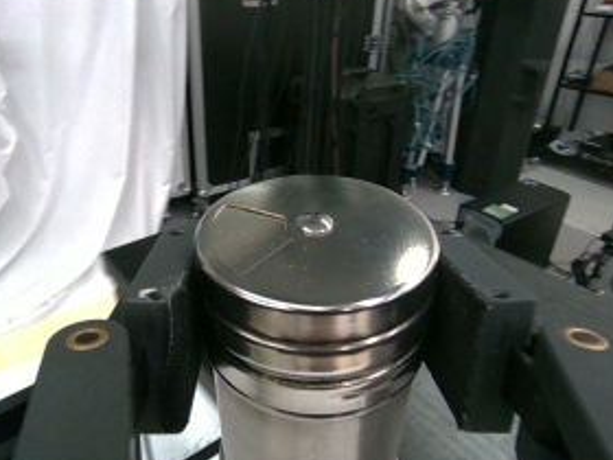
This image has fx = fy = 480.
[INFO] viewer distance to the point at x=51, y=296: 1.51 m
[INFO] the point at x=281, y=77 vs the point at x=528, y=228 farther: the point at x=281, y=77
[INFO] farther from camera (the point at x=16, y=101 vs the point at x=436, y=150): the point at x=436, y=150
[INFO] the point at x=447, y=9 depth (from camera): 2.18 m
